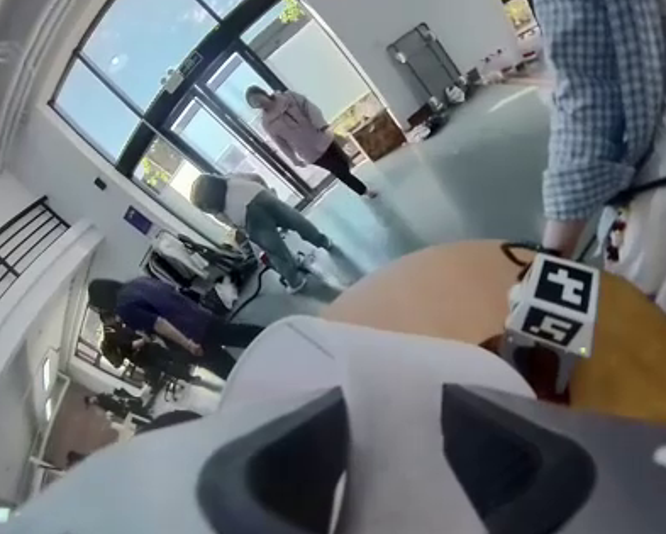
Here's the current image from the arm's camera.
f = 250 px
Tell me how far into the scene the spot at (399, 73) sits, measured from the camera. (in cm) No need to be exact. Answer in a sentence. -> The range from the camera to the spot at (399, 73) is 247 centimetres.
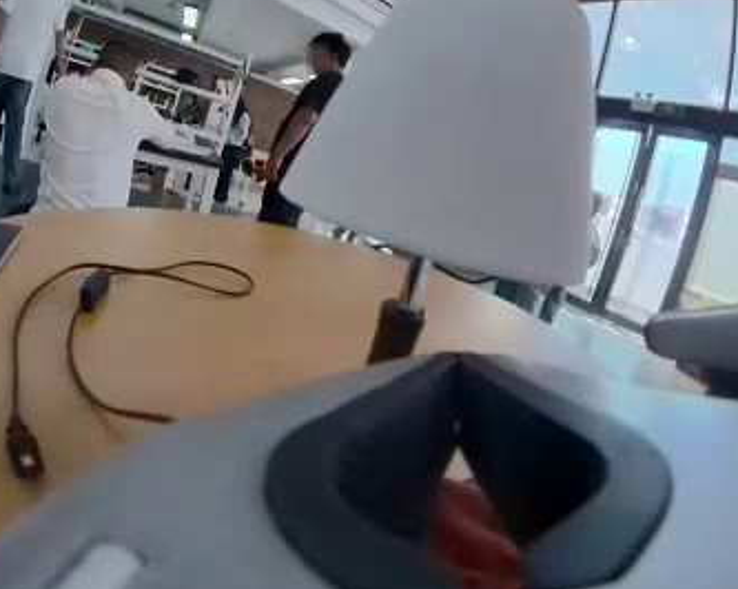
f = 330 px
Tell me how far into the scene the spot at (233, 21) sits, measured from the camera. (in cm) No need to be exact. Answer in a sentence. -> The range from the camera to the spot at (233, 21) is 314 centimetres.
